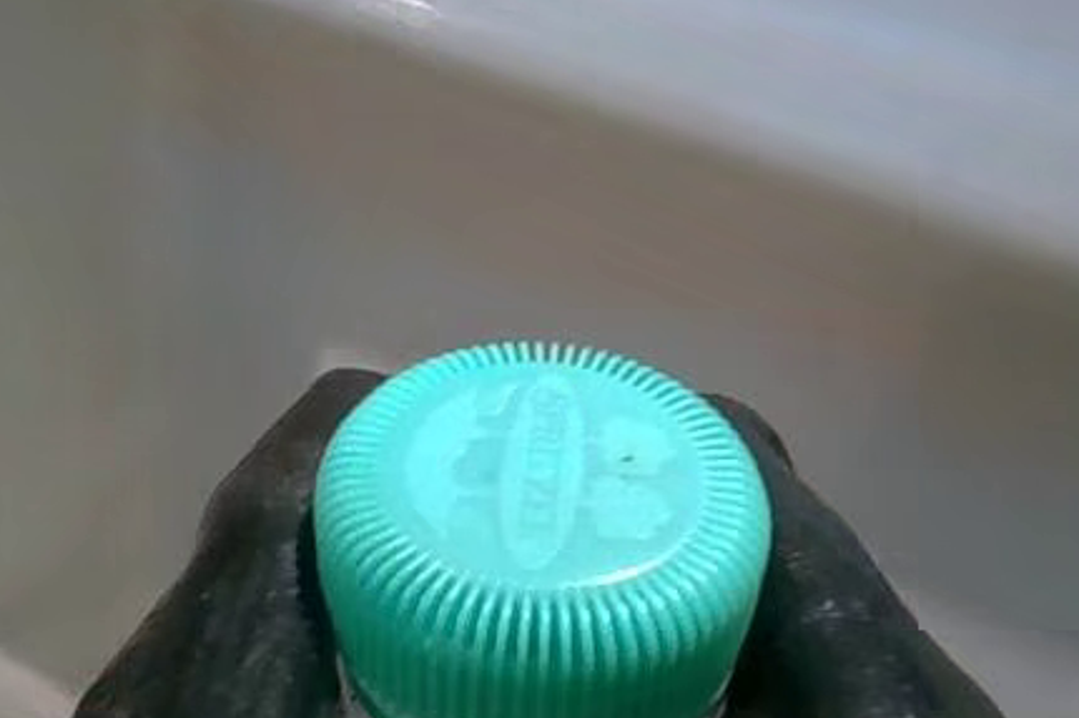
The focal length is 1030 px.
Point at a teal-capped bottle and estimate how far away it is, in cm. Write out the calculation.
Pixel: (545, 518)
Opposite edges: (350, 686), (723, 686)
Apparent span = 723 − 350 = 373 px
Actual span ≈ 2.5 cm
Distance = focal length × actual span / apparent span = 1030 × 2.5 / 373 = 6.9 cm
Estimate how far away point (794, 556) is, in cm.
6.9
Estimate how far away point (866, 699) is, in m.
0.060
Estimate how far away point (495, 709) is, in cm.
6.4
